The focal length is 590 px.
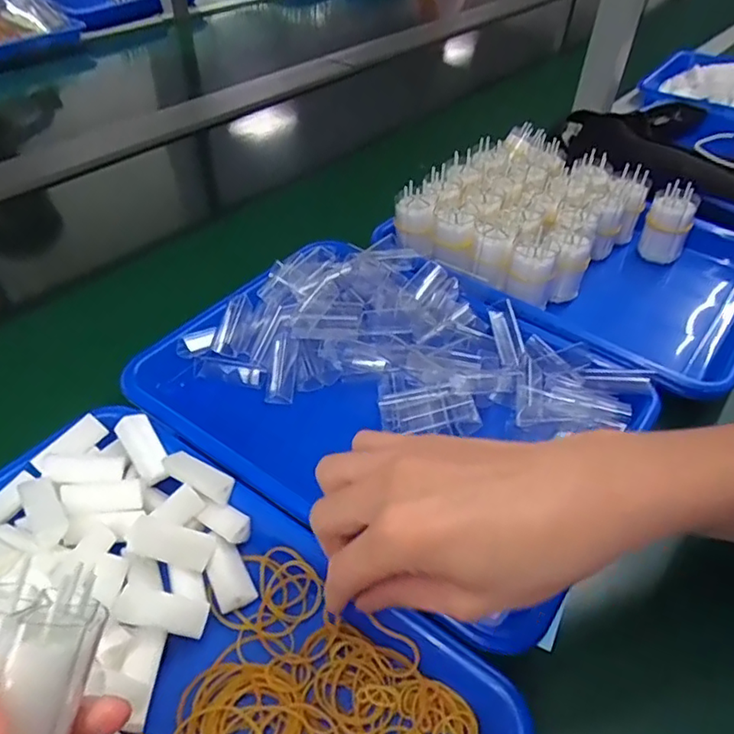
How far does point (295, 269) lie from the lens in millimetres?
510

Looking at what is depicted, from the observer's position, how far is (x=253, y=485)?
36.4 centimetres

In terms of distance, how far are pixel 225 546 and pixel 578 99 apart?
92.1 cm

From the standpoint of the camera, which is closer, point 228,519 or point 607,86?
point 228,519

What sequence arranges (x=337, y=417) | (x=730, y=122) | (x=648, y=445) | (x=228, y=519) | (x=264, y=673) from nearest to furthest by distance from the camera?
(x=648, y=445) → (x=264, y=673) → (x=228, y=519) → (x=337, y=417) → (x=730, y=122)

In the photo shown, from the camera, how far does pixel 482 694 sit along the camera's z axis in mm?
288

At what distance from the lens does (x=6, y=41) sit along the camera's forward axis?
1047 mm

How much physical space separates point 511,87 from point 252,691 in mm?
1085

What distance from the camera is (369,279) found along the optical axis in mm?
479

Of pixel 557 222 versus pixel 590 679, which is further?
pixel 557 222

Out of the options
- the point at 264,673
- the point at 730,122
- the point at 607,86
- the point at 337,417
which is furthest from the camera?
the point at 607,86

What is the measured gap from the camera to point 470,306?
0.493 meters

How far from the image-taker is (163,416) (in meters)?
0.404

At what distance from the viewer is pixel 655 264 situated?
593 millimetres

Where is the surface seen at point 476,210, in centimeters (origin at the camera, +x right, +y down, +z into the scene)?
(9.9, -14.1, 53.2)

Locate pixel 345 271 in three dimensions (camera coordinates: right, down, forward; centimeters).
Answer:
(-1.7, -7.9, 48.7)

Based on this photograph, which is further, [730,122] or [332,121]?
[332,121]

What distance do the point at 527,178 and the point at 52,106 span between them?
1.195 m

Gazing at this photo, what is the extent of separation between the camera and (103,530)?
336mm

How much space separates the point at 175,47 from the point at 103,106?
21.6 centimetres

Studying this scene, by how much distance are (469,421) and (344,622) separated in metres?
0.161

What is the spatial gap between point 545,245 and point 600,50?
50.0cm

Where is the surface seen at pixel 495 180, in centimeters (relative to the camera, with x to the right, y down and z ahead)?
(12.3, -18.0, 57.0)
